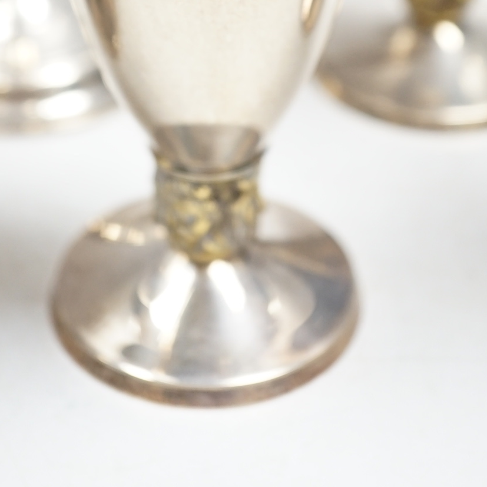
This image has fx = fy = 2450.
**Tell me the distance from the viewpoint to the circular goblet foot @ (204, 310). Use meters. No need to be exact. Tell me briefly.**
Roughly 0.38 m.

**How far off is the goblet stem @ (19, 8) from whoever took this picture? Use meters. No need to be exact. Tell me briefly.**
0.47 m.

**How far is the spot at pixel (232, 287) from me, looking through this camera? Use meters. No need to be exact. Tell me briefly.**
It's 0.39 m away.

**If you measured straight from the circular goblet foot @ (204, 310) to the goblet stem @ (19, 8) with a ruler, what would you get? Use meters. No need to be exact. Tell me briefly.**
Straight line: 0.10 m.

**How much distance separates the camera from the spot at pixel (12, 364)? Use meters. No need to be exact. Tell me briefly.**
0.38 m, roughly.

